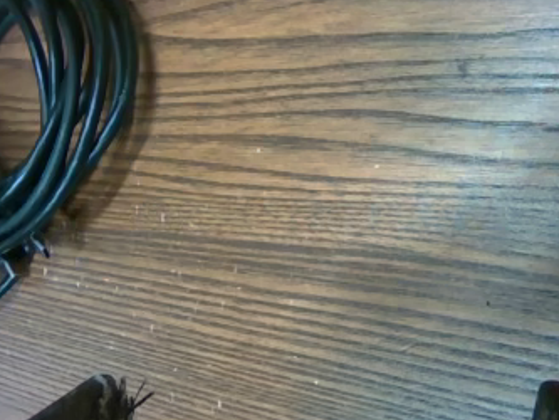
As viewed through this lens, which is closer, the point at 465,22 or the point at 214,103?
the point at 465,22

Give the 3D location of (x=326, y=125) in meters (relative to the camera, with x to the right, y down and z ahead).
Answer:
(0.015, -0.026, 0.164)

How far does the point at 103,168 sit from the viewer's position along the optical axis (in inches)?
8.53

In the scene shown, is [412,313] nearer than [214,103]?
Yes

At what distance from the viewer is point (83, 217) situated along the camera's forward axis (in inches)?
8.88

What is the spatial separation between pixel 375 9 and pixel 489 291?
85mm

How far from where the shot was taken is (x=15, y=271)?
0.249 m

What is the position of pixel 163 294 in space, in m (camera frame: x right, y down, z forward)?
(-0.042, 0.031, 0.207)

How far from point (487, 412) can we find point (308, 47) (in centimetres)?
11.8

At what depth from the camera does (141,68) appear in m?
0.201

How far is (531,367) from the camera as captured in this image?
0.139 m

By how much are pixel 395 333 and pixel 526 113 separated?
2.86 inches

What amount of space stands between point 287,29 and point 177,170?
0.064m

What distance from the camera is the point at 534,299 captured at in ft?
0.449

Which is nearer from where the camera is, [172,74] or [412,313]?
[412,313]

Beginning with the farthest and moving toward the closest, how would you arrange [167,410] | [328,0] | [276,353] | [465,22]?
[167,410], [276,353], [328,0], [465,22]

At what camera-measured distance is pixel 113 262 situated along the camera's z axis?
0.720 ft

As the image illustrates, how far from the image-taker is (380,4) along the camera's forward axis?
0.495 feet

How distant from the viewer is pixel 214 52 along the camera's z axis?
0.601 ft

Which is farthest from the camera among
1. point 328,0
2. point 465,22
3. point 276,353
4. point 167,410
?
point 167,410

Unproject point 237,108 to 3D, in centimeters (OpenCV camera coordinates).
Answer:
(-1.3, -3.3, 18.1)

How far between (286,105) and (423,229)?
5.8cm
